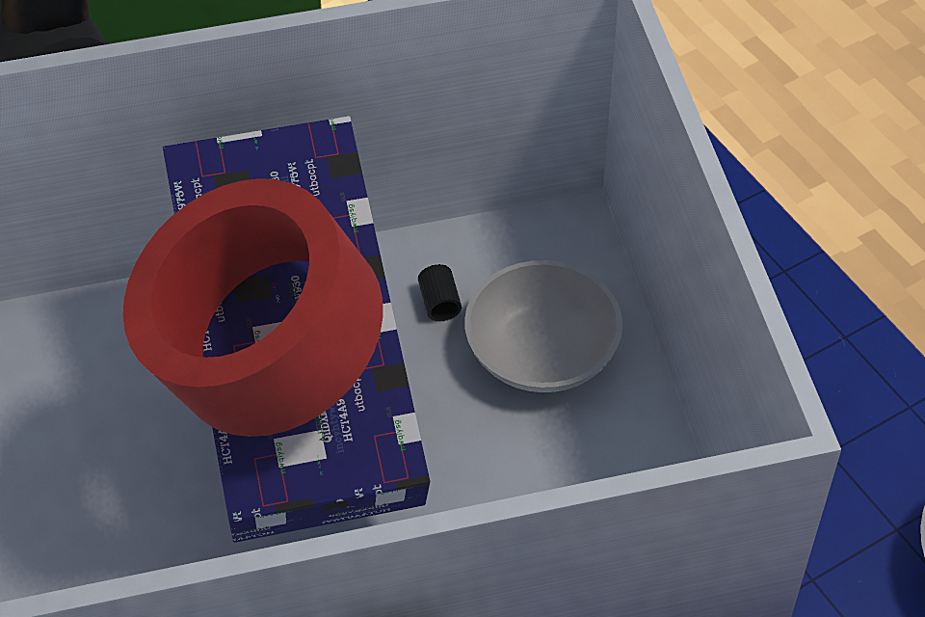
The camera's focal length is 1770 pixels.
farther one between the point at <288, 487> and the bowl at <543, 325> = bowl at <543, 325>
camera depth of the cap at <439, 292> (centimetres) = 95
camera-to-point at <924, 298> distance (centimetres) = 191
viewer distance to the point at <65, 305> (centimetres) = 97
